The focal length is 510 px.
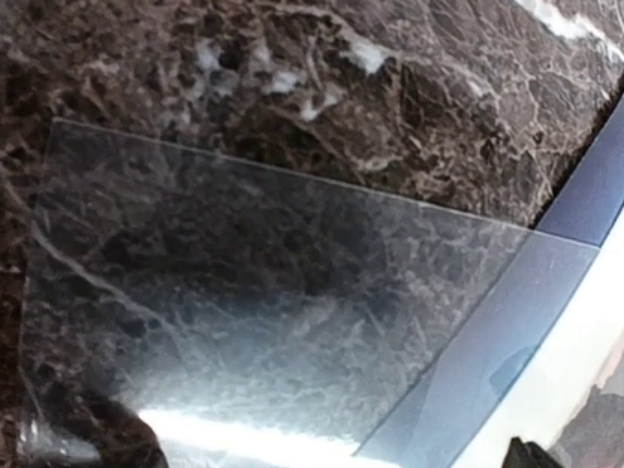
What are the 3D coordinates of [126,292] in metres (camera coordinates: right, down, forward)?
(-0.033, 0.011, 0.087)

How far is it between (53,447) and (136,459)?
0.056 ft

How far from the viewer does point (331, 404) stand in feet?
0.379

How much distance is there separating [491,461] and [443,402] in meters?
0.044

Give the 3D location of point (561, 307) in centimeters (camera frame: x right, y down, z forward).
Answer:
(8.0, 2.5, 15.2)

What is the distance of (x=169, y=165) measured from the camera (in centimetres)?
8.5

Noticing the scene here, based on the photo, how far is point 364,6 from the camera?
9.4 centimetres

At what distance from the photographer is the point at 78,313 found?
0.083m

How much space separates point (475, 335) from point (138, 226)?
0.093 metres

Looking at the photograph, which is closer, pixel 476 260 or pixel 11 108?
pixel 11 108

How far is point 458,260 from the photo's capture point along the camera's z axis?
0.123m

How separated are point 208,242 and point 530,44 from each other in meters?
0.095

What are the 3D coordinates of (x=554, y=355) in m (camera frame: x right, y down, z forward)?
(0.081, 0.042, 0.157)

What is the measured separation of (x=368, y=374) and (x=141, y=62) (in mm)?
84

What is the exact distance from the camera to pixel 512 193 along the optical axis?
0.420 feet

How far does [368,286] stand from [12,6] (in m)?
0.089

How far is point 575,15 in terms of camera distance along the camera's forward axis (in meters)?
0.125

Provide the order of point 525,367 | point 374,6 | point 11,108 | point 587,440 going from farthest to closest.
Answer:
point 587,440 → point 525,367 → point 374,6 → point 11,108

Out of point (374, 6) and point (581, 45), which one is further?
point (581, 45)

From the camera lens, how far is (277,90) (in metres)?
0.091

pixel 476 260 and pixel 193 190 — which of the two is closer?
pixel 193 190

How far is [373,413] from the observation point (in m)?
0.123

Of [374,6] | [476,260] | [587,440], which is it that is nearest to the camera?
[374,6]
